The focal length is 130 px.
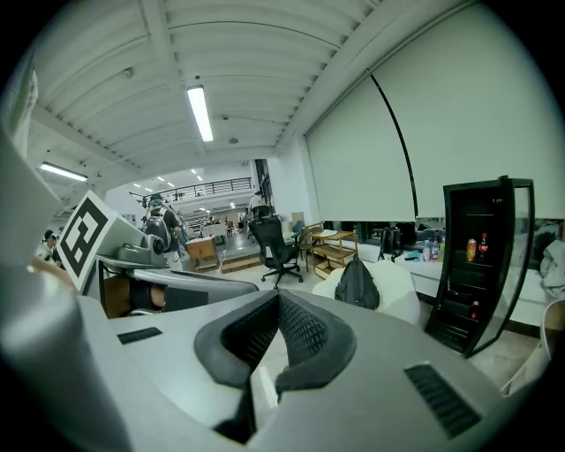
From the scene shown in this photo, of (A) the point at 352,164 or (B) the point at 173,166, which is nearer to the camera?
(A) the point at 352,164

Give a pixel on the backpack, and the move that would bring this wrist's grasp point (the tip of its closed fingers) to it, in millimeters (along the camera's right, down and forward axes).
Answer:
[357,285], offset (580, 410, 748)

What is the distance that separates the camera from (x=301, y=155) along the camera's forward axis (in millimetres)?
2446

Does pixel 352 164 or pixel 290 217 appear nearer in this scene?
pixel 352 164

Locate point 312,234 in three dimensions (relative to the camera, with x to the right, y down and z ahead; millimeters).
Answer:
(456, 165, 1891)

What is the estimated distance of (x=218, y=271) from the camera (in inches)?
102.21

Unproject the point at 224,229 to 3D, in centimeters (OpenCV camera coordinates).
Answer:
(-162.8, 17.9, 374.3)

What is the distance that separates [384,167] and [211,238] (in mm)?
3201

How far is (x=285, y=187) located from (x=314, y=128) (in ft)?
5.29

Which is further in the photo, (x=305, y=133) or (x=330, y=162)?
(x=305, y=133)

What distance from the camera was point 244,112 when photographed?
6.102 feet

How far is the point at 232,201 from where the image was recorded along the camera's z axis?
4180 millimetres

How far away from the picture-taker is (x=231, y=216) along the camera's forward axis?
4.19 m

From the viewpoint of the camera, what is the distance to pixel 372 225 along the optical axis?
1.77 m

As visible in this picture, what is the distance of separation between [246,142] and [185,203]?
8.985 ft

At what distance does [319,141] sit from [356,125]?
83.9 cm

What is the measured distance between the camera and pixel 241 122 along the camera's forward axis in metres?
2.09

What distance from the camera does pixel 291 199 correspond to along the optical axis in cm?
321.2
